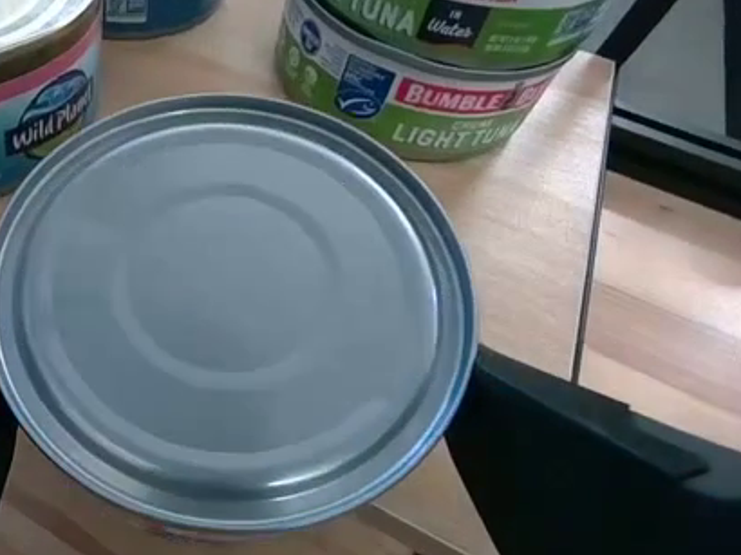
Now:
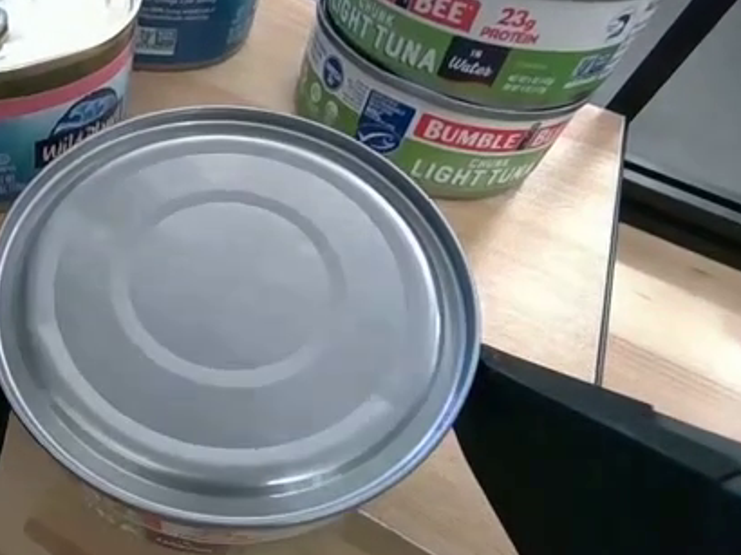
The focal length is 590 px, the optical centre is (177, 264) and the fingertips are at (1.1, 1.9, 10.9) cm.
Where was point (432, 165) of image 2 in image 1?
[415, 129]
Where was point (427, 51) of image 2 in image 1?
[405, 13]
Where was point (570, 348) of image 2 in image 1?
[552, 312]
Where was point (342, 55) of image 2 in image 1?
[319, 18]
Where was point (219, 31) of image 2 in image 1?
out of view
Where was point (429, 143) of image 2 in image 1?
[410, 107]
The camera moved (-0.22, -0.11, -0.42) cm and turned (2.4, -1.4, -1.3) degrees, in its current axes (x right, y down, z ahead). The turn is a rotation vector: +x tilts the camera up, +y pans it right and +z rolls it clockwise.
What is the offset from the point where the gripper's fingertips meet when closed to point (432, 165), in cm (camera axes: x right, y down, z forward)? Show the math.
Same point in image 1: (415, 129)
Lens distortion: small
With the camera's turn undone = (415, 129) rotated by (-2.4, 1.4, 1.3) degrees = (433, 159)
Shift in y = 159 - 165 = -6 px, too small to triangulate
Estimated depth ≈ 16.3 cm
Right of the camera = (x - centre x) × depth / focal length = (432 - 177) × 16.3 / 590 = 7.0 cm
Down from the camera = (y - centre y) × depth / focal length = (165 - 264) × 16.3 / 590 = -2.7 cm
Offset = (right, down, depth) - fingertips = (7.0, -2.7, 16.3) - (1.1, 1.9, 10.9) = (5.9, -4.6, 5.4) cm
Between the fingers? no
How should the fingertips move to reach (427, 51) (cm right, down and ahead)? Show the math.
Same point in image 1: (405, 13)
Lens distortion: small, but there's too little parallax to triangulate reliably
Estimated depth ≈ 14.2 cm
Right of the camera = (x - centre x) × depth / focal length = (427 - 177) × 14.2 / 590 = 6.0 cm
Down from the camera = (y - centre y) × depth / focal length = (51 - 264) × 14.2 / 590 = -5.1 cm
Offset = (right, down, depth) - fingertips = (6.0, -5.1, 14.2) - (1.1, 1.9, 10.9) = (4.9, -7.0, 3.3) cm
Between the fingers? no
